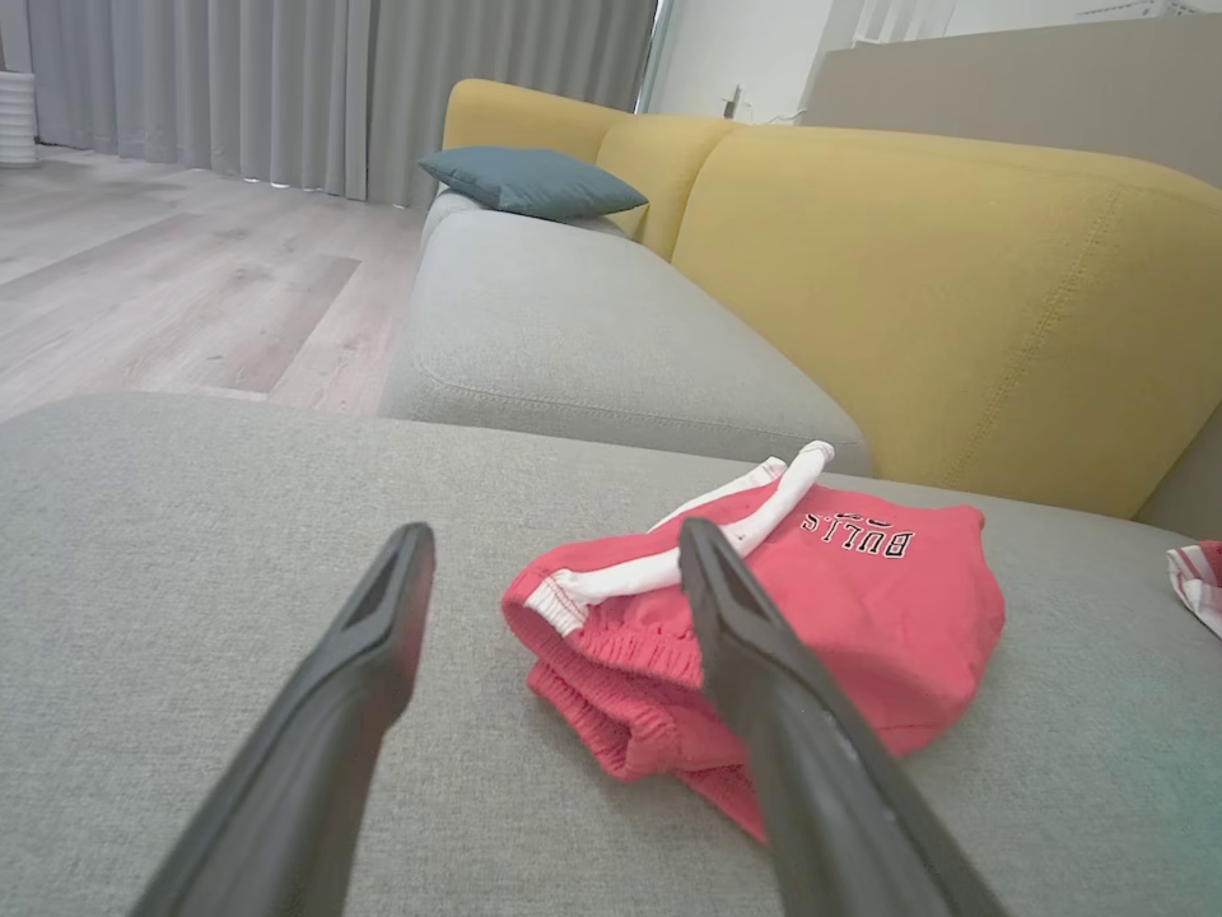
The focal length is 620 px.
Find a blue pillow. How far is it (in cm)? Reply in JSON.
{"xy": [537, 182], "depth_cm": 159.4}
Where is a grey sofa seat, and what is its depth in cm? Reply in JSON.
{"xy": [23, 647], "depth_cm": 22.2}
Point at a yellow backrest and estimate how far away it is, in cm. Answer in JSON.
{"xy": [1013, 294], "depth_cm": 61.6}
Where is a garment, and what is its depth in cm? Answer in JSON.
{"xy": [866, 564], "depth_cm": 33.1}
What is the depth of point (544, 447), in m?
0.452
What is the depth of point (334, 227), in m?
2.673
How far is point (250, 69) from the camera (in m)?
3.047
